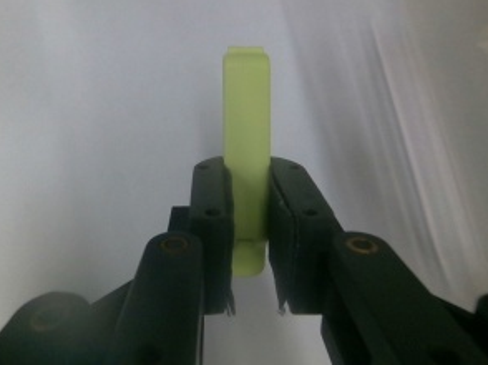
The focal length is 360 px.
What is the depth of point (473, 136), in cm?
15.1
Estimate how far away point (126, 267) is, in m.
0.159
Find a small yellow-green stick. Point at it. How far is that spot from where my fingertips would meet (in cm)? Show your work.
Where the fingertips would meet: pixel (241, 193), depth ≈ 11.2 cm
Small yellow-green stick: pixel (246, 63), depth ≈ 8.5 cm
Forward = object depth − fingertip depth = 8.5 − 11.2 = -2.7 cm
Right of the fingertips ≈ -0.1 cm
Down from the fingertips ≈ -3.2 cm
Distance = √(forward² + right² + down²) = √((-2.7)² + (-0.1)² + (-3.2)²) = 4.2 cm
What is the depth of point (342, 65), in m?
0.162
